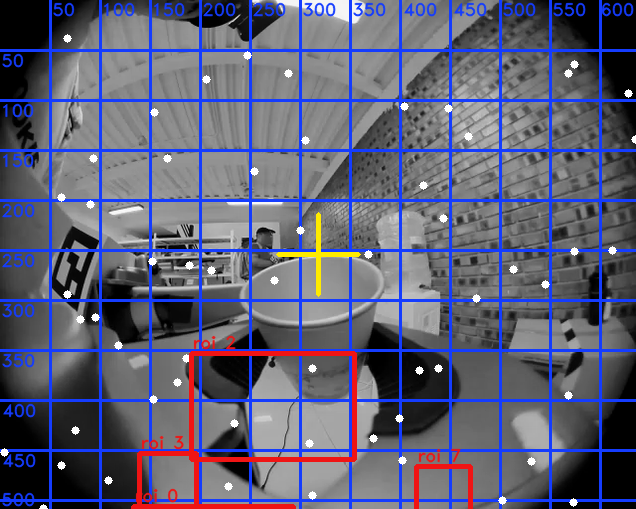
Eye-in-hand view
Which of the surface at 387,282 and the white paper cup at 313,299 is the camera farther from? The surface at 387,282 is the farther one.
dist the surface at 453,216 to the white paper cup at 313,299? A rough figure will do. Straight line: 102 cm.
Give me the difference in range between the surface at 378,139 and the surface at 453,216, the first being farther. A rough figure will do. About 51 cm.
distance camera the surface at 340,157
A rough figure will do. Close to 190 cm.
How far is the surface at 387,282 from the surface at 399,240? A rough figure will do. I'd say 26 cm.
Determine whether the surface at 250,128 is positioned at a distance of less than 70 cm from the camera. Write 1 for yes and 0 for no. 0
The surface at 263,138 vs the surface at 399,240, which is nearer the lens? Pretty sure it's the surface at 399,240.
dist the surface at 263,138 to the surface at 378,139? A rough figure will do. Close to 154 cm.
